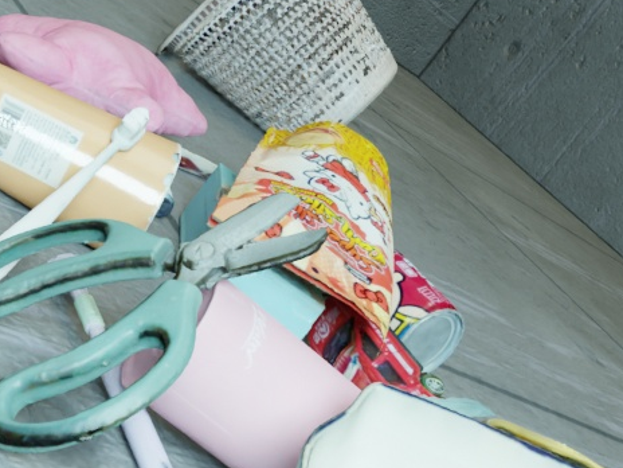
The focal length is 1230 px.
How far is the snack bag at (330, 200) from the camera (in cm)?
78.0
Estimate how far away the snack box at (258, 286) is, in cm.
80.5
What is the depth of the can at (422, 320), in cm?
90.8
